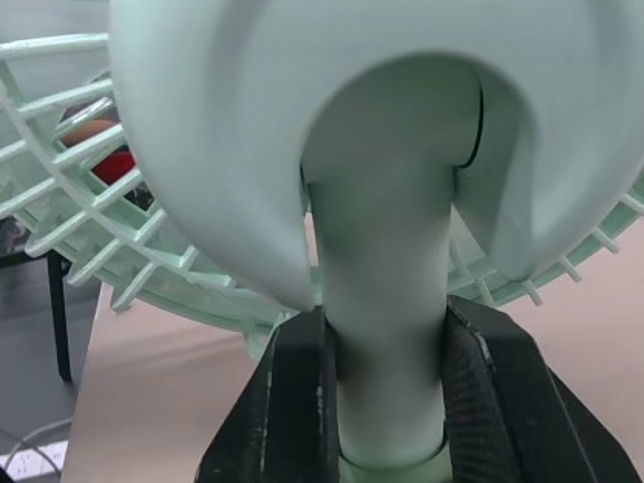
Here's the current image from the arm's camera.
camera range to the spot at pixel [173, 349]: 36.3 cm
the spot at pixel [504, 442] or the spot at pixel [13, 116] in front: the spot at pixel [504, 442]
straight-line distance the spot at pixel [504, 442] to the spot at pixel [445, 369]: 2.8 cm
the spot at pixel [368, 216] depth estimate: 7.0 cm
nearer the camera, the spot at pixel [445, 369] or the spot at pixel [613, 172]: the spot at pixel [613, 172]
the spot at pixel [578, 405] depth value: 6.5 cm
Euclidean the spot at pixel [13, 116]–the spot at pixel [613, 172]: 7.7 cm
